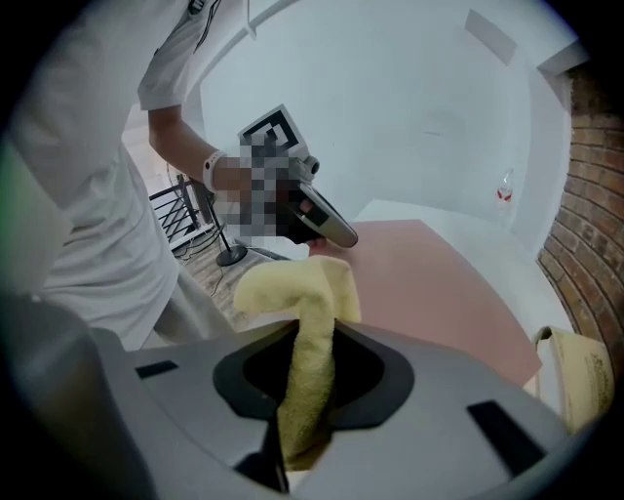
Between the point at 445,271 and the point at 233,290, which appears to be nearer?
the point at 445,271

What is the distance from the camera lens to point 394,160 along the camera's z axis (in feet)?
1.904

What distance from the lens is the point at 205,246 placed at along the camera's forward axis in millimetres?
2149

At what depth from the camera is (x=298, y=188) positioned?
159mm

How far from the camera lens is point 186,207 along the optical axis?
2.281 metres

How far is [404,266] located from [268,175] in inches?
7.72

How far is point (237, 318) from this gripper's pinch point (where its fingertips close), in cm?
123.2

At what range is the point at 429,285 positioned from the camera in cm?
14.0

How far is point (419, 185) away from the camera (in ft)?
1.864

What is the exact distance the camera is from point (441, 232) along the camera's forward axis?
0.344 meters

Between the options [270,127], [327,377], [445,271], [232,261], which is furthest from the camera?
[232,261]

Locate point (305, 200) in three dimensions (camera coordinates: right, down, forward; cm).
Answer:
(-1.1, -5.6, 16.8)

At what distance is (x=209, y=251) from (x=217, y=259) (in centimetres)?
45.9

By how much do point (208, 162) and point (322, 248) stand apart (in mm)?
209

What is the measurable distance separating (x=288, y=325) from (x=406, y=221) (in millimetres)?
308

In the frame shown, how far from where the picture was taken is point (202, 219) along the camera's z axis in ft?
8.236

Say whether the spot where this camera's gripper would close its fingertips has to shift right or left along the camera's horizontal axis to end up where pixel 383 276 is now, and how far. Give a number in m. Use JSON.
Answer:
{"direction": "right", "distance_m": 0.088}

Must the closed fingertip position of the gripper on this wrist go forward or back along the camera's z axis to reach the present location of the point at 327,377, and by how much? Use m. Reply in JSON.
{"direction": "back", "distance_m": 0.027}

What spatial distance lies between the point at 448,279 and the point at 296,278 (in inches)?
7.04

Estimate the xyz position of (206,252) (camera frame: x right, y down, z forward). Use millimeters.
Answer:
(-1686, 59, 1995)

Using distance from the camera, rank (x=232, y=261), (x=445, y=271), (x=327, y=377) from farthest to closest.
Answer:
(x=232, y=261)
(x=445, y=271)
(x=327, y=377)

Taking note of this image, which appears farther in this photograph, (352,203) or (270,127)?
(352,203)

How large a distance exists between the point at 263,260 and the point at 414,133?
1696 mm

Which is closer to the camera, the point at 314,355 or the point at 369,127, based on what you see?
the point at 314,355

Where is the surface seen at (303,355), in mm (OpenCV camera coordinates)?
(-7, 68, 81)

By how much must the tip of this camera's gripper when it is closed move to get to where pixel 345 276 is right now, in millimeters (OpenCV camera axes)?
(31, -31, 6)

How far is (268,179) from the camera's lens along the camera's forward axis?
15.0cm
